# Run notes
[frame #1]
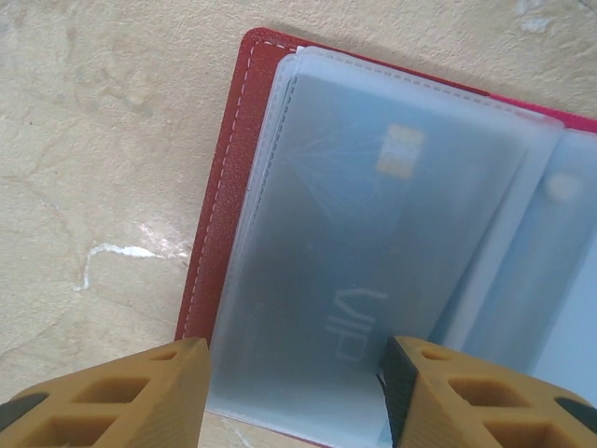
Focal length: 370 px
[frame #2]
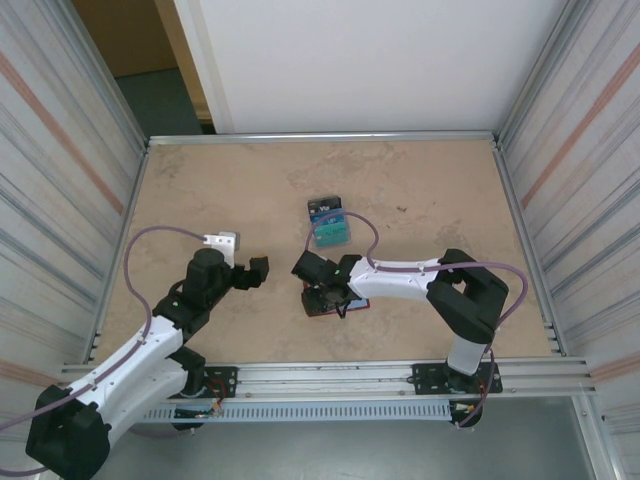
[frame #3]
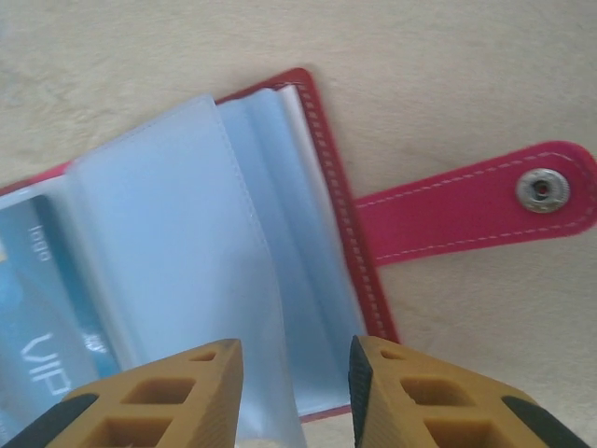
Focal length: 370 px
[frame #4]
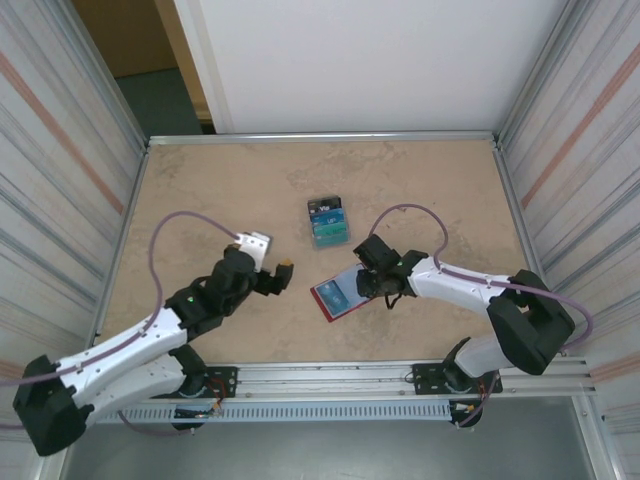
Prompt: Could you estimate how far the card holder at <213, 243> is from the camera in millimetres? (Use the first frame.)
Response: 99 millimeters

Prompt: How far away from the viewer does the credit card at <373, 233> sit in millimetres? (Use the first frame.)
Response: 87 millimeters

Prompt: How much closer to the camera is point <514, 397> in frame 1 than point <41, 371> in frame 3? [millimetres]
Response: 61 millimeters

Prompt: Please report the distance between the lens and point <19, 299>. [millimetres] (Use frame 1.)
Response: 116 millimeters

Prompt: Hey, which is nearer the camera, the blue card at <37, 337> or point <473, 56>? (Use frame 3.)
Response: point <473, 56>

